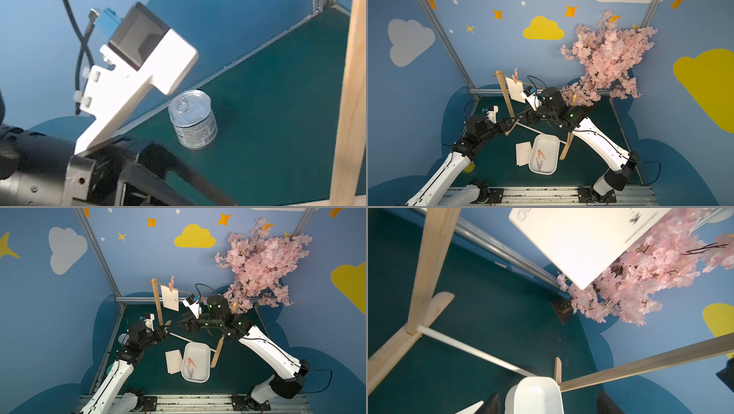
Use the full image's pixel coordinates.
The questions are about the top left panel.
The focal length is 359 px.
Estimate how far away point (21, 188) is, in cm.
22.1
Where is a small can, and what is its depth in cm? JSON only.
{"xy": [192, 119], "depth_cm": 58.5}
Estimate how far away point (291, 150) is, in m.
0.58
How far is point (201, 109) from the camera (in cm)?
59.2
